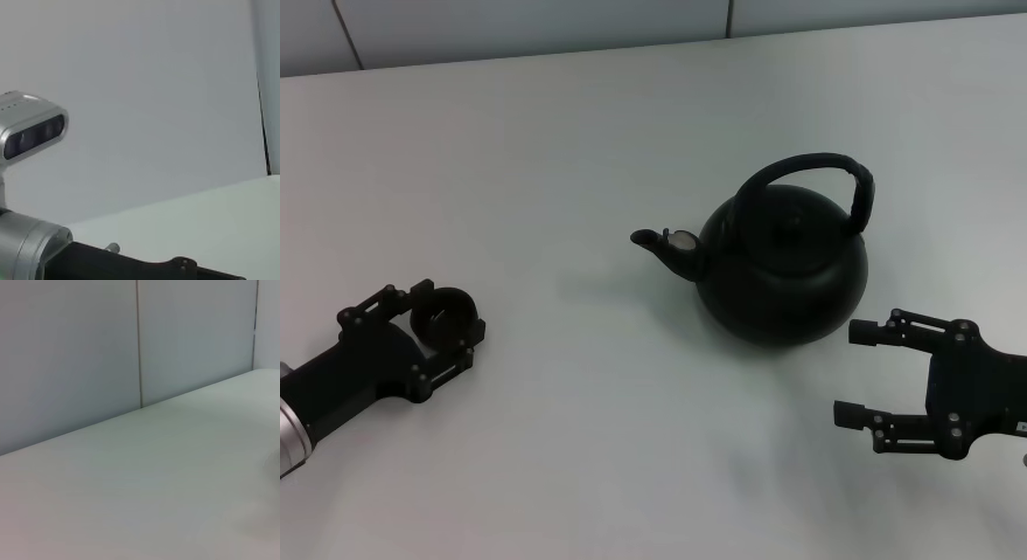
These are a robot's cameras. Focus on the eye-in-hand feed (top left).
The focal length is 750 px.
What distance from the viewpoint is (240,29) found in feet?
3.272

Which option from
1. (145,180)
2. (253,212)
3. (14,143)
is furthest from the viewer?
(145,180)

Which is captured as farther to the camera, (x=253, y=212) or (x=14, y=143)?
(x=253, y=212)

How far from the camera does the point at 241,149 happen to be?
1.016m

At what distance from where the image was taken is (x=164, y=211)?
92.0 cm

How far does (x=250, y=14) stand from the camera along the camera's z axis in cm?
100.0

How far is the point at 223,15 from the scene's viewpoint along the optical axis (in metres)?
0.985

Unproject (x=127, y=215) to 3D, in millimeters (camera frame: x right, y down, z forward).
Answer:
(-17, 93, 933)

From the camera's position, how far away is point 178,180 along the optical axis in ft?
3.225

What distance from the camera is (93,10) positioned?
36.09 inches

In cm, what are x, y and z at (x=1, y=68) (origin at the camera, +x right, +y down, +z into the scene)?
(-15.5, -8.0, 88.1)

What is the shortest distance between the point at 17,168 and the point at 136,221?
5.98 inches

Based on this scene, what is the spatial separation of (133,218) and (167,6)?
0.879 feet

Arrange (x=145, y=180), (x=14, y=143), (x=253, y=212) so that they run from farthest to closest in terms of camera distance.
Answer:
(x=145, y=180) → (x=253, y=212) → (x=14, y=143)

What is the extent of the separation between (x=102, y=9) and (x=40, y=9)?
2.95 inches

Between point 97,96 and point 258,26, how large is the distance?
0.790 feet

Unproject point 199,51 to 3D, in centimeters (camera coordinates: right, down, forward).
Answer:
(7.6, -11.4, 97.6)

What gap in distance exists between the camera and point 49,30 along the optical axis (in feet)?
2.945

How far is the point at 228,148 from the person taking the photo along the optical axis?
100.8 centimetres

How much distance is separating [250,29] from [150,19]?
0.145 meters

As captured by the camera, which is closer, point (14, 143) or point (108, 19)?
point (14, 143)

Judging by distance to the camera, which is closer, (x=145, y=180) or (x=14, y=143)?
(x=14, y=143)

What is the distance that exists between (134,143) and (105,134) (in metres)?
0.040
